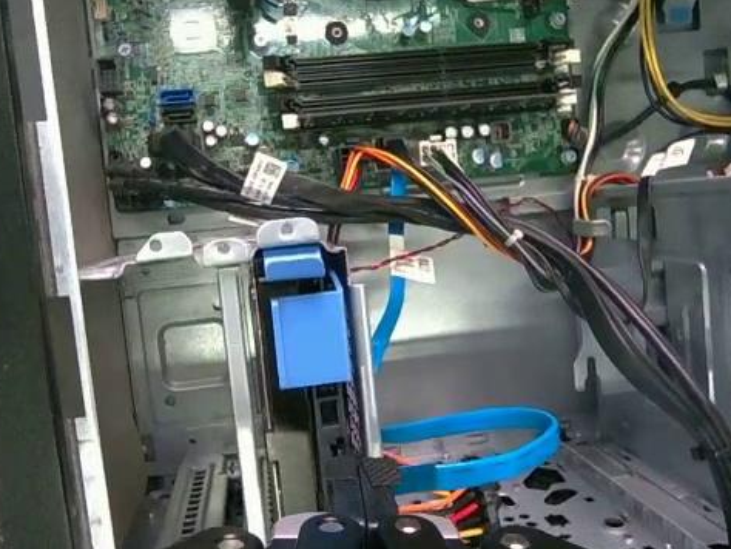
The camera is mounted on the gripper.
Where along the depth axis is the spot at pixel x=471, y=108, counting from the camera?
31.2 centimetres
Which lies at a shorter distance from the camera: the spot at pixel x=522, y=239 or the spot at pixel x=56, y=367?
the spot at pixel x=56, y=367
Which of the spot at pixel x=147, y=517 and the spot at pixel x=475, y=36 is the camera farther from?
the spot at pixel x=475, y=36
Need depth of the spot at pixel x=526, y=500 from the camera.
29.1 centimetres
